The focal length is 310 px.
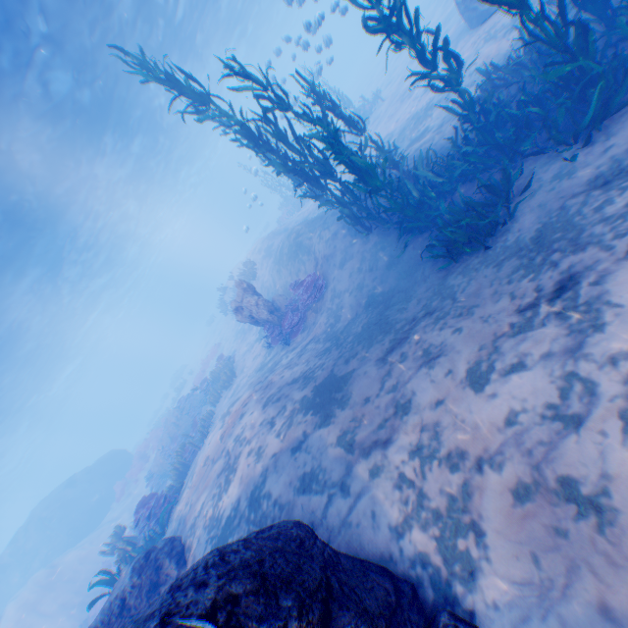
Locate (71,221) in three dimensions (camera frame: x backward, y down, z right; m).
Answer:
(-19.92, -5.88, -15.41)

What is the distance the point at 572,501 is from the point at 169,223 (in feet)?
182

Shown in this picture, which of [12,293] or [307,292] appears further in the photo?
[12,293]

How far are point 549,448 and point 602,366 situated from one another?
0.88 meters

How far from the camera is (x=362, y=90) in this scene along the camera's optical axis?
116ft

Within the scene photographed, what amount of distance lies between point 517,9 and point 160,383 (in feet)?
291

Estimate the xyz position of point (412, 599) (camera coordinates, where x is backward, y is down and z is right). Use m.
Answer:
(-3.10, 2.81, 0.97)

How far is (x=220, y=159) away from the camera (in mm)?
61000

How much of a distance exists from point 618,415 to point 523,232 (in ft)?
12.4

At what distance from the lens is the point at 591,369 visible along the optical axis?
2.89m

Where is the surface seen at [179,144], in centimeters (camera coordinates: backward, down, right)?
(-3172, -1710, -1363)

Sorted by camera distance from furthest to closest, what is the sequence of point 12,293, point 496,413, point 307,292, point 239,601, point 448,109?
point 12,293, point 307,292, point 448,109, point 496,413, point 239,601

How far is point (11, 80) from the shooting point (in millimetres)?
10656

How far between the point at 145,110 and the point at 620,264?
1032 inches

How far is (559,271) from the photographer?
13.1ft

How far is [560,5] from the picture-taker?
15.8ft

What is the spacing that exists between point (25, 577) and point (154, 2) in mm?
40478

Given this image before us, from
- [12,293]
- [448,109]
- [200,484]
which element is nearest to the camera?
[448,109]

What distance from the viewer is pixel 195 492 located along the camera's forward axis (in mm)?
8305

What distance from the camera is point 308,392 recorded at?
678 cm

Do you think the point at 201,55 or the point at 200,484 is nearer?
the point at 200,484

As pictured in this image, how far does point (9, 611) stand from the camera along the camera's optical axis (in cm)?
1716

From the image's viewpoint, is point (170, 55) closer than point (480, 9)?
No
